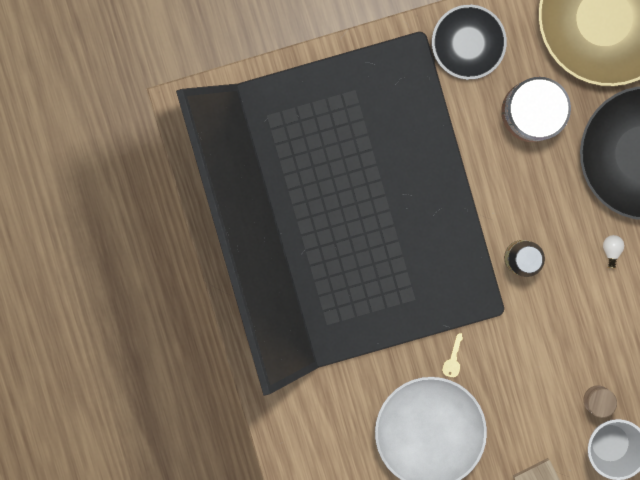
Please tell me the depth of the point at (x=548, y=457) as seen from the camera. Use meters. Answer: Approximately 3.04m
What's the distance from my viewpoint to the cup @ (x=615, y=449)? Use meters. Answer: Approximately 3.04m
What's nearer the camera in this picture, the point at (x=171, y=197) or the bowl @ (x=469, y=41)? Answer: The bowl @ (x=469, y=41)
